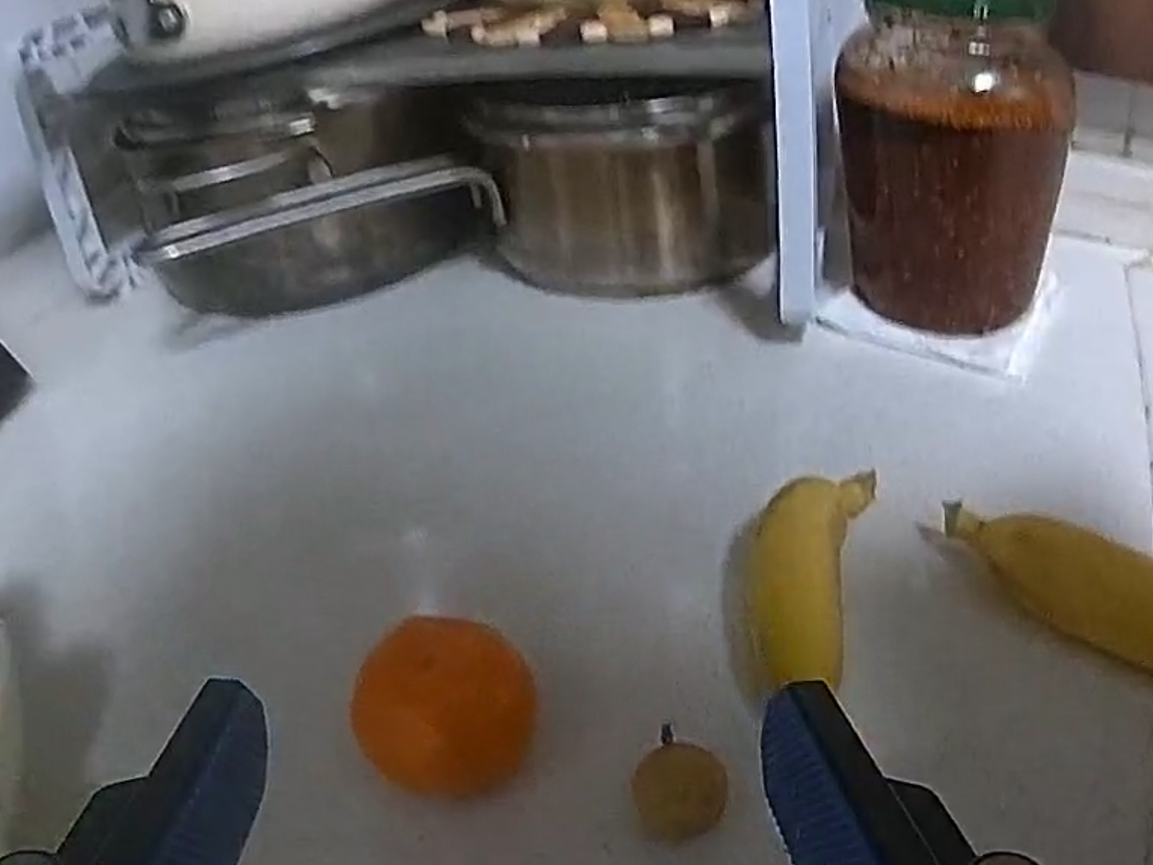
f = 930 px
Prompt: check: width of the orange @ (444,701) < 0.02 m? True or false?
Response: false

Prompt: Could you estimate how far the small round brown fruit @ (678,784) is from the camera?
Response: Somewhere near 0.201 m.

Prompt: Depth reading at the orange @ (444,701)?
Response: The camera is 0.211 m from the orange @ (444,701).

